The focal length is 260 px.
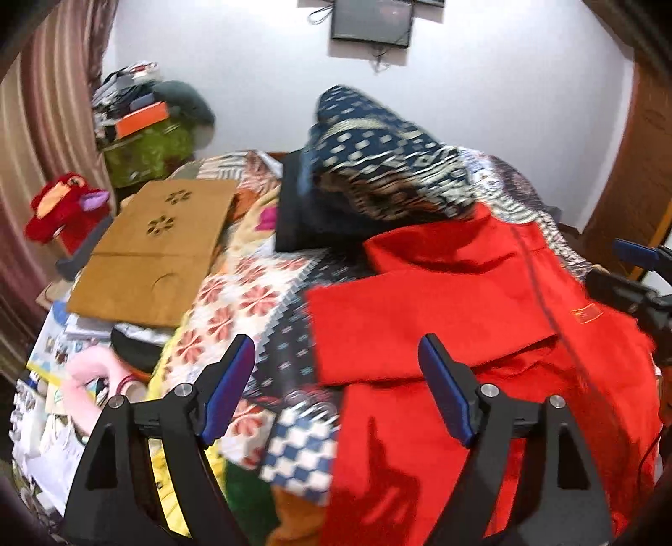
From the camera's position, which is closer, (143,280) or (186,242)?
(143,280)

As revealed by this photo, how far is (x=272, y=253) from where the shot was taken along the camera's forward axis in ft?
1.300

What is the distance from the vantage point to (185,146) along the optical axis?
117.4 centimetres

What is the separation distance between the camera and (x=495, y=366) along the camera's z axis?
0.218m

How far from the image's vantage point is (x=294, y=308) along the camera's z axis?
261mm

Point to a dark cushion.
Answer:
(294,210)

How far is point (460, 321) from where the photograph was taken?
0.250 metres

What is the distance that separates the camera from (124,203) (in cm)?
56.9

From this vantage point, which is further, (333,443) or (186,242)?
(186,242)

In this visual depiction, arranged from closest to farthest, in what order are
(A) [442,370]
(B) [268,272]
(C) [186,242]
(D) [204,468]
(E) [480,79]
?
1. (D) [204,468]
2. (A) [442,370]
3. (B) [268,272]
4. (C) [186,242]
5. (E) [480,79]

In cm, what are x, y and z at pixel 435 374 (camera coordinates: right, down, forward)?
(3.9, 4.1, 9.0)

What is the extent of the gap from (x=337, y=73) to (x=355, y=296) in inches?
51.78

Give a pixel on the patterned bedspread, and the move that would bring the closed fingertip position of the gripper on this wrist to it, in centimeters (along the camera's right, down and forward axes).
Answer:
(252, 303), offset (-8.8, -0.1, 12.8)

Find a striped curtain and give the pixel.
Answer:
[51,126]

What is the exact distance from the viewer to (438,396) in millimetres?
85

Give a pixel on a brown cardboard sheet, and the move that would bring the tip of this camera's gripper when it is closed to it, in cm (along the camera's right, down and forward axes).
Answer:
(156,248), offset (-38.1, -8.1, 31.6)

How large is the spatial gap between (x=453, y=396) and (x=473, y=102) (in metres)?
1.599

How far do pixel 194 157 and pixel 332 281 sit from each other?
5.234 ft

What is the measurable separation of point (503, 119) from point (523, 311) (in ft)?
4.860

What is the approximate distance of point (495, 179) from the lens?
62.4 centimetres

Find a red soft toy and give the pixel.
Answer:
(63, 210)

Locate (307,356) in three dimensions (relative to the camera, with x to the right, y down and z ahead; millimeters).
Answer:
(-27, 79, 228)

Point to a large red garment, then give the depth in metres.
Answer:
(483, 336), 0.236 metres
